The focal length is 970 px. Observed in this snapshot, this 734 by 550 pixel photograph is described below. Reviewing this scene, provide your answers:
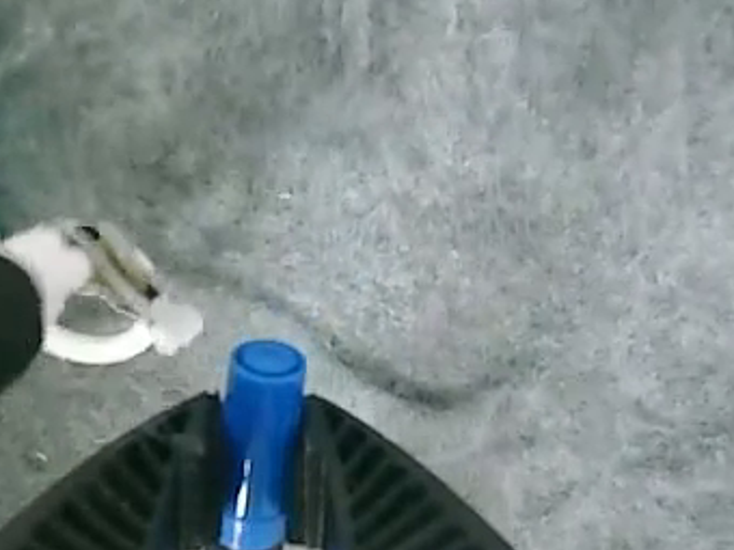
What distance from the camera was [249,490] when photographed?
0.128 meters

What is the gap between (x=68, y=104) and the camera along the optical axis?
0.230 m

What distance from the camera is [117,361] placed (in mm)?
248

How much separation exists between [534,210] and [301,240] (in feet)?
0.186

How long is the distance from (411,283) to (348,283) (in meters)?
0.015

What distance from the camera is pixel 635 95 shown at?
22.7 cm

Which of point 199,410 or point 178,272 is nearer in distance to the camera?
point 199,410

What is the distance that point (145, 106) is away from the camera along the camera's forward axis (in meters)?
0.229

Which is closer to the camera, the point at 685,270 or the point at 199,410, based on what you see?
the point at 199,410

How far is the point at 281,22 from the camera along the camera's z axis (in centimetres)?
22.3

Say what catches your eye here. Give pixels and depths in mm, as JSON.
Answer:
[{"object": "blue cap", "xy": [262, 389], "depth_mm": 127}]

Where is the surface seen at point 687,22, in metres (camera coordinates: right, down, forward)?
(0.072, -0.057, 0.222)

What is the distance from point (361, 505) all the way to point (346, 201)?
13.0cm

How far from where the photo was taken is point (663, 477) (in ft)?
0.832

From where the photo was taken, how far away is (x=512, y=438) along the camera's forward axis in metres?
0.252

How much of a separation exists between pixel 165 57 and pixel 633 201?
11.6 centimetres

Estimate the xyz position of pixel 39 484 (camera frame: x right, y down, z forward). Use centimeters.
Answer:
(-8.8, 5.7, 26.0)
